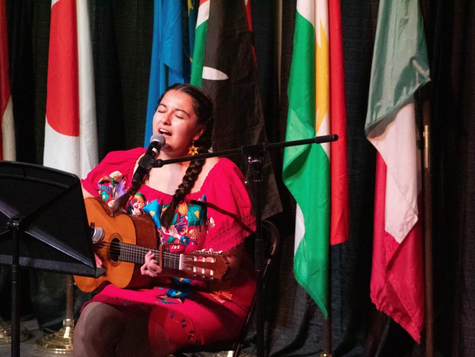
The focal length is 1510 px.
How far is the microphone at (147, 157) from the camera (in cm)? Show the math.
Edge pixels: (162, 133), (133, 185)
Actual span across the line of sight: about 19.3 cm
Apparent span = sqrt((162 - 133)^2 + (185 - 133)^2) = 60 px
Distance from the camera = focal length * actual span / apparent span = 1510 * 19.3 / 60 = 485.7 cm
